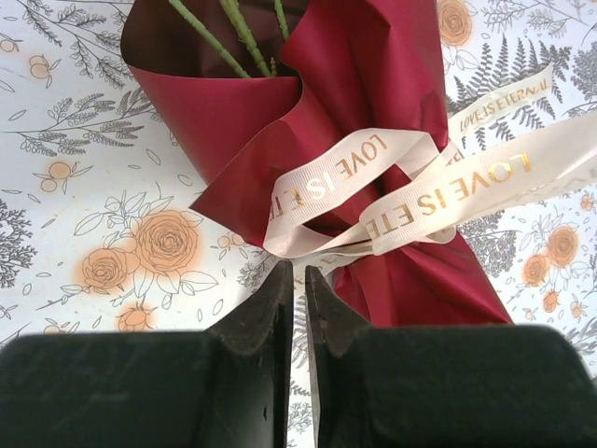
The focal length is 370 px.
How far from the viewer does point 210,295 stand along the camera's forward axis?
25.6 centimetres

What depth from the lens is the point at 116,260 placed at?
23.7cm

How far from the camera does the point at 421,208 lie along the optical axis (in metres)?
0.165

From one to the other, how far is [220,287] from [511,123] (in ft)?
0.962

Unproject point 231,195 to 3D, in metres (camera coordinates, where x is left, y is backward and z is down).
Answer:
(0.028, -0.163, -0.013)

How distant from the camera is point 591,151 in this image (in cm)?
14.5

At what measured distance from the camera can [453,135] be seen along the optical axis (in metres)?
0.310

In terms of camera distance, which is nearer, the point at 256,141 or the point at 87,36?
the point at 256,141

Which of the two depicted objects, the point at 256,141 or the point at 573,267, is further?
the point at 573,267

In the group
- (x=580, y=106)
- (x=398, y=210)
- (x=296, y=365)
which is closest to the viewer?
(x=398, y=210)

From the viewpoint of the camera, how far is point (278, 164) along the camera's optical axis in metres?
0.158

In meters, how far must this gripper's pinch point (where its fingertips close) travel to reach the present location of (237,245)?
0.119

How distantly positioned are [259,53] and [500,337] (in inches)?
9.58

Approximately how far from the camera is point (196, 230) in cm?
25.1

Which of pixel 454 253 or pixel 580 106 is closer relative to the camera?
pixel 454 253

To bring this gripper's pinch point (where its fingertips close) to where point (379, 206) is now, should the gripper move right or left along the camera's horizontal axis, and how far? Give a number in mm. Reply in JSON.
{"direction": "right", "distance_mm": 39}

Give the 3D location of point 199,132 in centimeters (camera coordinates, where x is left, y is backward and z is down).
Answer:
(4.5, -17.3, -4.4)

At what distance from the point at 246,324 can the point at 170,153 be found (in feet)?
0.619

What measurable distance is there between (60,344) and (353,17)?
0.218 metres

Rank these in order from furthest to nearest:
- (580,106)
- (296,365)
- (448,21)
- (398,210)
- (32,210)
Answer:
1. (580,106)
2. (448,21)
3. (296,365)
4. (32,210)
5. (398,210)

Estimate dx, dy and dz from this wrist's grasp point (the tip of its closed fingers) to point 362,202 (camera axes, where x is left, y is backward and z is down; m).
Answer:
(-0.034, -0.042, -0.031)

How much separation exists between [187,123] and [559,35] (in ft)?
1.208

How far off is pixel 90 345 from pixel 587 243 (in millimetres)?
458

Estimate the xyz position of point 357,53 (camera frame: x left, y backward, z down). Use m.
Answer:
(-0.036, -0.211, -0.099)

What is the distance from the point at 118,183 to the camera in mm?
235

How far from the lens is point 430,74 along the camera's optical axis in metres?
0.208

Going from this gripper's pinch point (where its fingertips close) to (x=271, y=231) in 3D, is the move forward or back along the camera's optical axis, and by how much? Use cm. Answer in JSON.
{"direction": "forward", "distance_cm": 2.5}
